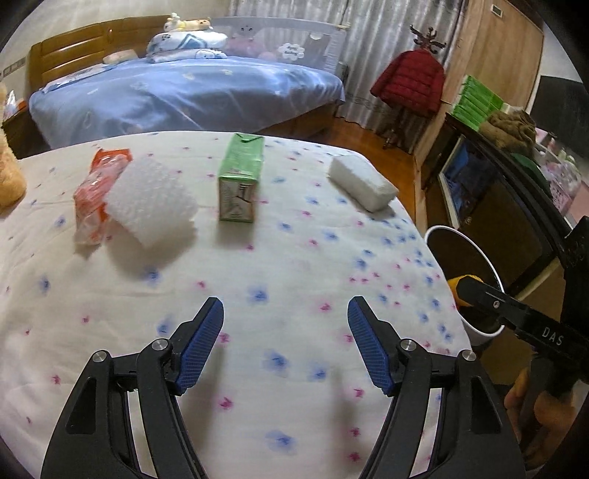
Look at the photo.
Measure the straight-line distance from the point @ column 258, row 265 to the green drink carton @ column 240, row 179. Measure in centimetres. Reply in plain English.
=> ~6.7 cm
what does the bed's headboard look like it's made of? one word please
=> wood
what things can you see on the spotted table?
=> there's a red and clear packet, a white bumpy thing, a green box and a pale grey-white box.
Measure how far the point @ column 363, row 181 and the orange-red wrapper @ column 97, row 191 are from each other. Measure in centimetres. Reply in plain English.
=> Around 26.3 cm, point to point.
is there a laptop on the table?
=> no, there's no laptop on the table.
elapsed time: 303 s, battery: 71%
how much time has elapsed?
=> 303 seconds
